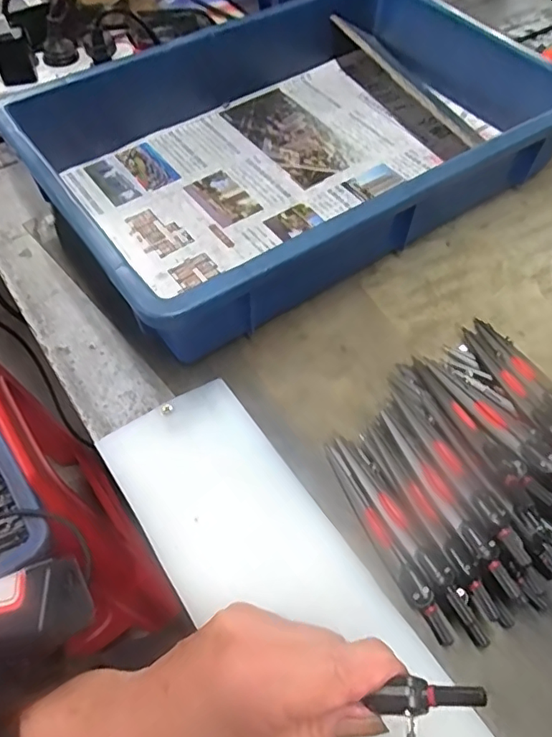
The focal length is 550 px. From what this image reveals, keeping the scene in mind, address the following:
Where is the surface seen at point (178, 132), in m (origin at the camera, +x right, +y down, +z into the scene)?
(-0.097, -0.234, 0.550)

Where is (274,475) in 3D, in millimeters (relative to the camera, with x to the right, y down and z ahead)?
(-1, 67, 343)

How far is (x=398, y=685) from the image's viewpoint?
0.20m

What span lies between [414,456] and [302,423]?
0.258ft

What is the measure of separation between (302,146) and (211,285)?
0.26 metres

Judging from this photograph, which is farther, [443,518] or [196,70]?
[196,70]

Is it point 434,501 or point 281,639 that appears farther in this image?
point 434,501

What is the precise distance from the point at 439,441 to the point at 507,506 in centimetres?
5.3

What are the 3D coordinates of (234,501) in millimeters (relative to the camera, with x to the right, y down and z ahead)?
(-25, 81, 332)

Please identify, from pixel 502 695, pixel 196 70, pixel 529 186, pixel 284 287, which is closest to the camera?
pixel 502 695

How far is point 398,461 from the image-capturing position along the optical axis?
32.9 cm

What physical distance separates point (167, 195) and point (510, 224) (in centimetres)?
30.7

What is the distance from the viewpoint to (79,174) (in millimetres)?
515

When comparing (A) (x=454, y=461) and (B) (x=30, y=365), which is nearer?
(A) (x=454, y=461)

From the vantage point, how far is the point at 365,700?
20.0cm

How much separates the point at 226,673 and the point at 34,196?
45.1 cm

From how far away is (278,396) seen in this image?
0.38 m

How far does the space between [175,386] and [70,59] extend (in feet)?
1.35

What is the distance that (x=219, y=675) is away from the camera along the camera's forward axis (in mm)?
183

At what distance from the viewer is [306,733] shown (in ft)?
0.63

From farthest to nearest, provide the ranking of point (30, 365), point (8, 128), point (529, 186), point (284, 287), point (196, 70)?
point (30, 365), point (196, 70), point (529, 186), point (8, 128), point (284, 287)

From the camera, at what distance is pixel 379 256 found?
44.8cm

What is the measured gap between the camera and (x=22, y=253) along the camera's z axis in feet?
1.54
